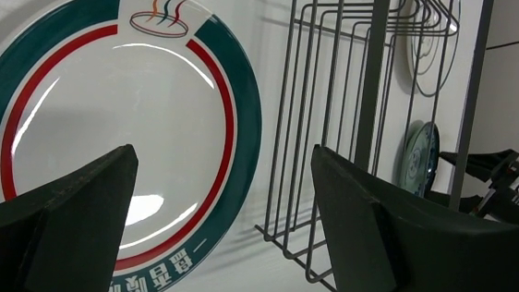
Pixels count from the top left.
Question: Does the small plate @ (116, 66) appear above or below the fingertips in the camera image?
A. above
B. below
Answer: A.

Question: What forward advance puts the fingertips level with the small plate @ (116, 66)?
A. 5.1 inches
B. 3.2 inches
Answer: B.

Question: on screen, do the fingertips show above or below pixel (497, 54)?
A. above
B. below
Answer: B.

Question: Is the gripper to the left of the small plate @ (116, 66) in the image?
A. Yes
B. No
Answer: B.

